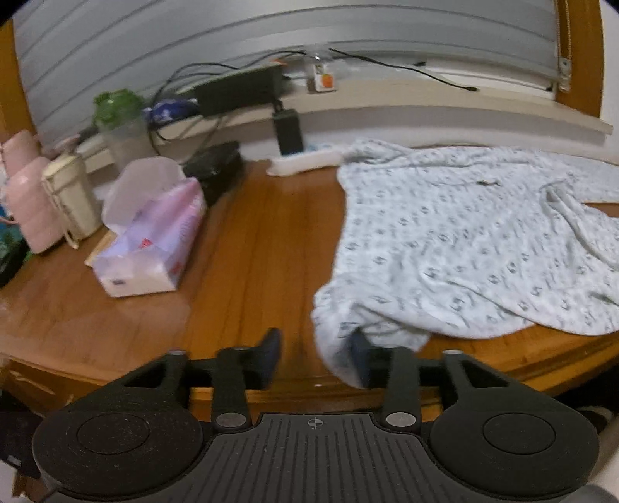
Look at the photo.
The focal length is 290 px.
Q1. Is the desk at pixel 252,251 out past 22 centimetres from the camera?
A1. Yes.

Q2. distance camera the green-lidded bottle at pixel 119,128
Measure in centimetres.
A2. 34.4

Q3. If I'm looking through this camera, how far away is the tissue pack at pixel 155,247 in centimetres?
A3. 25.2

Q4. Say the depth of the point at 313,368. Measure in centimetres.
A4. 20.0

Q5. What distance separates the garment at pixel 484,240 from the black box at pixel 215,170 in centimetres?
A5. 35.0

Q6. I need to know which of the white power strip at pixel 306,165 and the black box at pixel 215,170 is farther from the camera.
A6. white power strip

Q7. What's the range from the camera to the point at 275,60 in centimetres?
A7. 40.0

